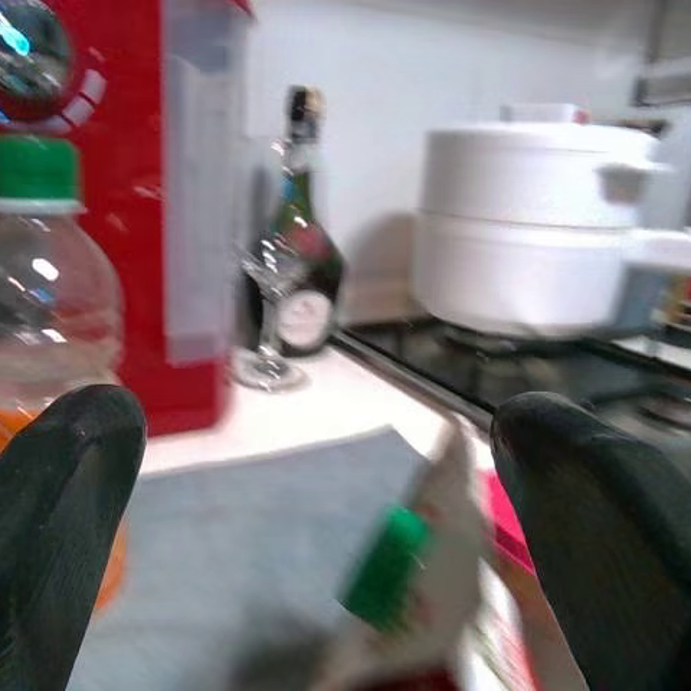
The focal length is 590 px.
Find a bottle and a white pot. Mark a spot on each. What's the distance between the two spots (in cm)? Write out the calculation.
Bottle: pixel (33, 295), depth ≈ 19.3 cm
White pot: pixel (546, 173), depth ≈ 44.3 cm
Difference in the image plane ≈ 31.0 cm
Depth difference = 44.3 − 19.3 = 25.0 cm
Straight-line distance = √(difference in the image plane² + depth difference²) = √(31.0² + 25.0²) = 39.8 cm
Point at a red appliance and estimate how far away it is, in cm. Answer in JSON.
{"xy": [133, 79], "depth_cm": 30.5}
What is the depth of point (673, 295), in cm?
64.4
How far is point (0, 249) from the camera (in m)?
0.191
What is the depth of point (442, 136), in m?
0.491
